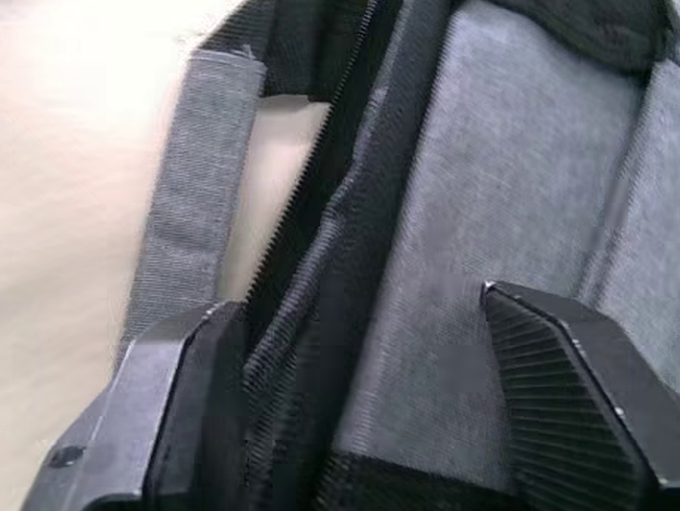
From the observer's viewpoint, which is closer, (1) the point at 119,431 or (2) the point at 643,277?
(1) the point at 119,431

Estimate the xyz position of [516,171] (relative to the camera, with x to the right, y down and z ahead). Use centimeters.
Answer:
(3.4, -1.6, 11.6)

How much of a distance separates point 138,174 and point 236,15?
0.164 ft

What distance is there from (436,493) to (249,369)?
3.6 centimetres

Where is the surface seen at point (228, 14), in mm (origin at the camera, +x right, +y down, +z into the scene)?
(-32, -68, 165)

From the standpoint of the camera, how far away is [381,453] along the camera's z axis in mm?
92

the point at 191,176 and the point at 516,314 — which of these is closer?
the point at 516,314

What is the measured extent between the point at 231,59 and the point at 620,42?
8.9cm

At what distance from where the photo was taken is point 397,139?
0.113 metres

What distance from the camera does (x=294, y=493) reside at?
0.088m

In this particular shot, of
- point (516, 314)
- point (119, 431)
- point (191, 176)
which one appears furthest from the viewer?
point (191, 176)

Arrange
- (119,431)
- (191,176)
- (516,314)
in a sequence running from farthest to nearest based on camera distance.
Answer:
1. (191,176)
2. (516,314)
3. (119,431)

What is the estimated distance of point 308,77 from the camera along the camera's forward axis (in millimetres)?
157

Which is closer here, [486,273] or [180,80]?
[486,273]

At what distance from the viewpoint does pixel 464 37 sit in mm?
122

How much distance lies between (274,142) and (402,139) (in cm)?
4.4

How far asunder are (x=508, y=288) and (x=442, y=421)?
0.96 inches

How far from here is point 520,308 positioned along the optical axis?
3.51 inches

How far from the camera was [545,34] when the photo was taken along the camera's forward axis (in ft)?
0.422

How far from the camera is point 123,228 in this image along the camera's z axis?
0.421ft

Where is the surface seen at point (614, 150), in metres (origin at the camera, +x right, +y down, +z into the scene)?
(0.056, -0.021, 0.125)

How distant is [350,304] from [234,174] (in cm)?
5.2

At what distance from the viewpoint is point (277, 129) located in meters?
0.149
